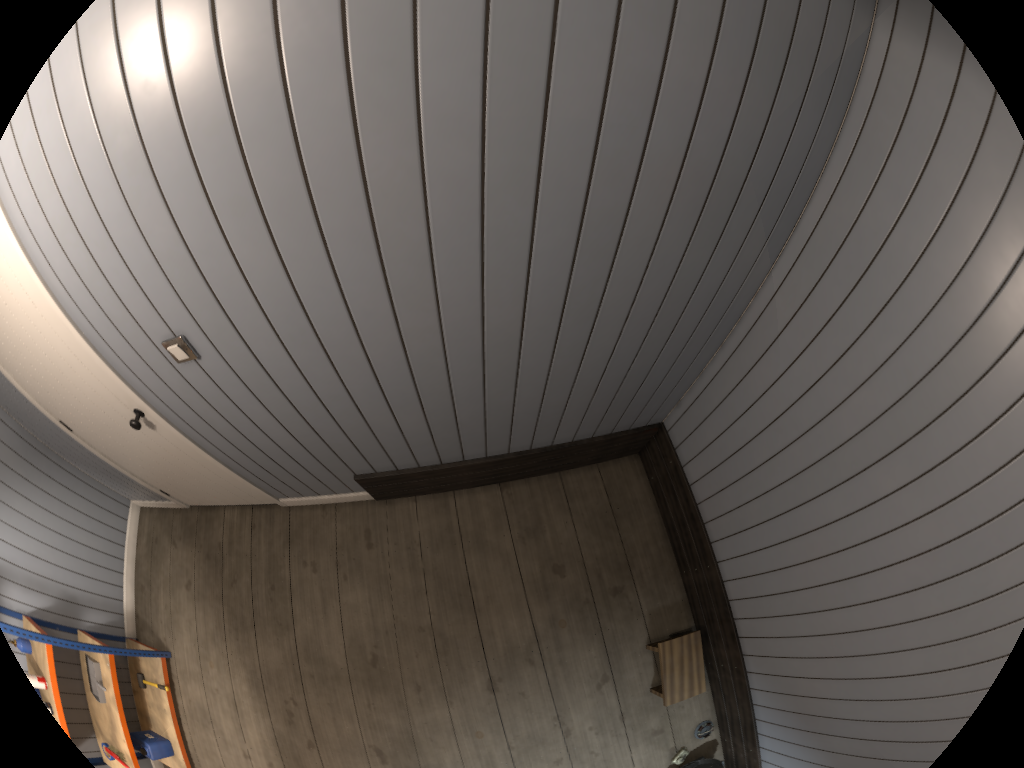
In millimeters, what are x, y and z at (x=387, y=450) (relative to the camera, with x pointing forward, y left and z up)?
(1219, 471, -252)

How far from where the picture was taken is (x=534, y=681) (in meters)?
1.14

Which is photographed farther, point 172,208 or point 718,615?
point 718,615

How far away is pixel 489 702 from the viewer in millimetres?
1069

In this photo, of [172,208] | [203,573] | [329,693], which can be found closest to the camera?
[172,208]

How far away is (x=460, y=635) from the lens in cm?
126.2

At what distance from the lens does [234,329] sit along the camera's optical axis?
59.9 centimetres

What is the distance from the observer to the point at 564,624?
131.2 cm

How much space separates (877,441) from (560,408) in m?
1.05

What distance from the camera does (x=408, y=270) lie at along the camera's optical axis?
62.3 cm

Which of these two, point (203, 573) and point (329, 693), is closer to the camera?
point (329, 693)

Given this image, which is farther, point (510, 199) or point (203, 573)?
point (203, 573)

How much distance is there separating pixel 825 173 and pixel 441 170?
3.164 ft

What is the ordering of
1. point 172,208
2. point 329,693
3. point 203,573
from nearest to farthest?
point 172,208 → point 329,693 → point 203,573

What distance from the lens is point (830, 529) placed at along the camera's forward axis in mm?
634

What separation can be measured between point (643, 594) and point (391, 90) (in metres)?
1.99

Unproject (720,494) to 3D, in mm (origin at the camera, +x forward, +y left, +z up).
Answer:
(1180, -861, -456)

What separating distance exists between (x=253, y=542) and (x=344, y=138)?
6.530 feet

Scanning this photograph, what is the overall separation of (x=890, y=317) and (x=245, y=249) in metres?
1.40

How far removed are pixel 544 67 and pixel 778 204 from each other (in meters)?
0.69

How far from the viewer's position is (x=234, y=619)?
109.4 cm

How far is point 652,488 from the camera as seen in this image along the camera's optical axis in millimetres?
1711

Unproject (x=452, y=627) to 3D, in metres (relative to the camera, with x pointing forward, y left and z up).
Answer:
(1.282, 0.274, -1.122)
